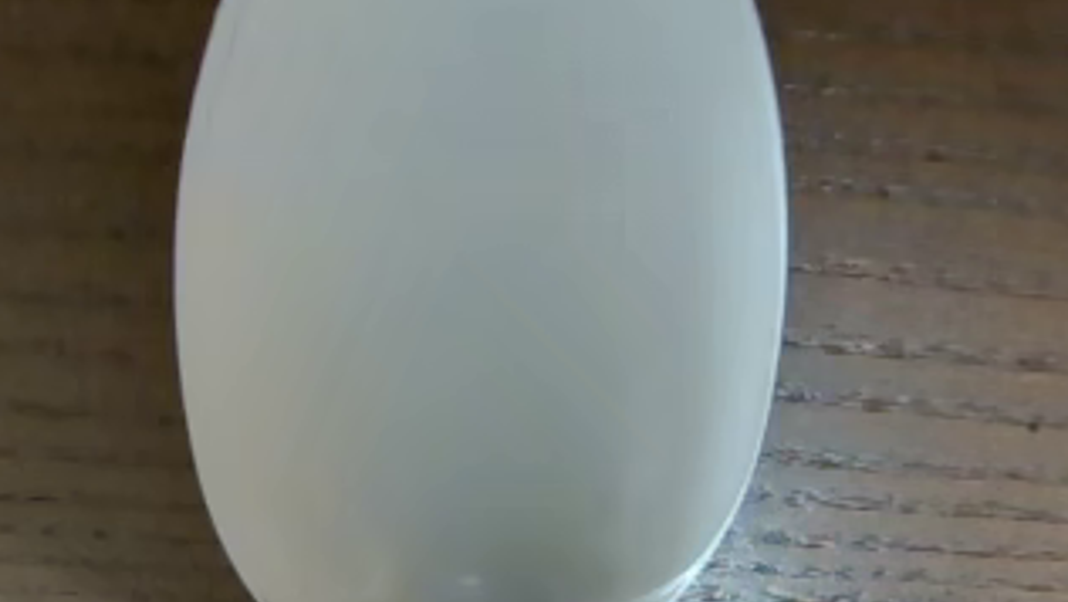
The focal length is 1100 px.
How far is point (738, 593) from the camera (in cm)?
8.3
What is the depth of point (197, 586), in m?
0.08
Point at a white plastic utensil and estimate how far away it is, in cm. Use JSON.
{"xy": [481, 191], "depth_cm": 6.2}
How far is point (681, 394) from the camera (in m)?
0.07
